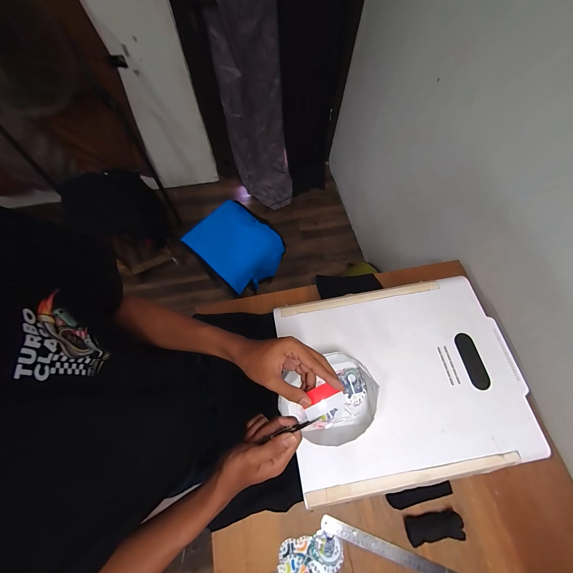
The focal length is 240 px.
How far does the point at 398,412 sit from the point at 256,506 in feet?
1.30

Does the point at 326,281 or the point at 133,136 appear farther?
the point at 133,136

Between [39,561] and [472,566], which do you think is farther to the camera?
[472,566]

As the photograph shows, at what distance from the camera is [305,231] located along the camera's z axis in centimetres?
184.3

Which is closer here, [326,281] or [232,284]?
[326,281]

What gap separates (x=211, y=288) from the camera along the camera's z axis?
1.57 metres

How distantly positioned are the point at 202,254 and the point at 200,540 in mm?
1355

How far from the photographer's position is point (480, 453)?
18.95 inches

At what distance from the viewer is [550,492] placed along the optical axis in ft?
2.07

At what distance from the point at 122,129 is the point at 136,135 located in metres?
0.06

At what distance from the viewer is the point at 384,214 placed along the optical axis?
1714 mm

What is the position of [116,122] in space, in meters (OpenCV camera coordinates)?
(-0.809, -0.784, 1.164)

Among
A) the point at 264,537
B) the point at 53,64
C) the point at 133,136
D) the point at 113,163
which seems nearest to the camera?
the point at 264,537

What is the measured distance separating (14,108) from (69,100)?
0.26 m

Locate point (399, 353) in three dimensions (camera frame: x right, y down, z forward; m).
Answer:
(0.257, 0.152, 0.554)

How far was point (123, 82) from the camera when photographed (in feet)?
4.01

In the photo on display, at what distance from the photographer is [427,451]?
0.48 metres

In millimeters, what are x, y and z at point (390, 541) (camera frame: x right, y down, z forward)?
(241, 591, 565)

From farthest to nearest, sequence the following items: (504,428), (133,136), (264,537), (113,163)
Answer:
1. (113,163)
2. (133,136)
3. (264,537)
4. (504,428)

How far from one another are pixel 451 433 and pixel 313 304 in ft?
1.27

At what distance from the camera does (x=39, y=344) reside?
0.694 ft

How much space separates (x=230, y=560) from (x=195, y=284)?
4.266ft

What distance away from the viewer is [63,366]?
232 millimetres
